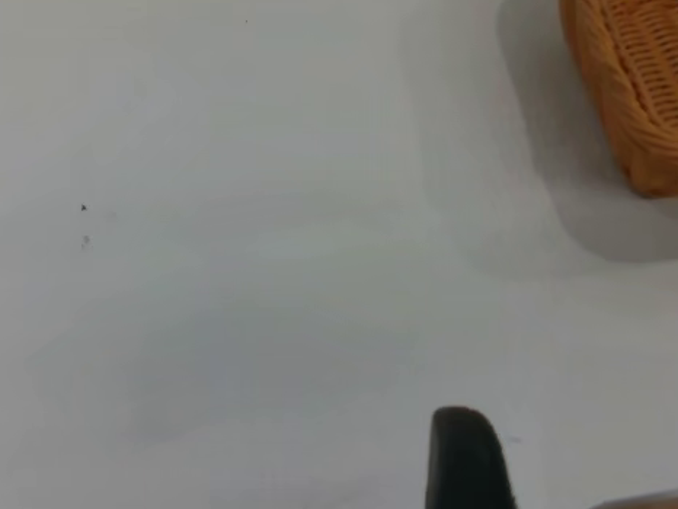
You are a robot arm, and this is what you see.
The depth of the basket located at 667,69 is 52cm.
Looking through the camera, point 162,9 is about 56cm away.
Depth-wise, of point 648,458 and point 386,111, the nearer is point 648,458.
From the camera's viewpoint, the farther of point 37,397 and point 568,166 is point 568,166.
From where the picture was taken, point 256,53 is about 54cm away.
Going straight from point 648,458 to point 256,53 covers 32cm.
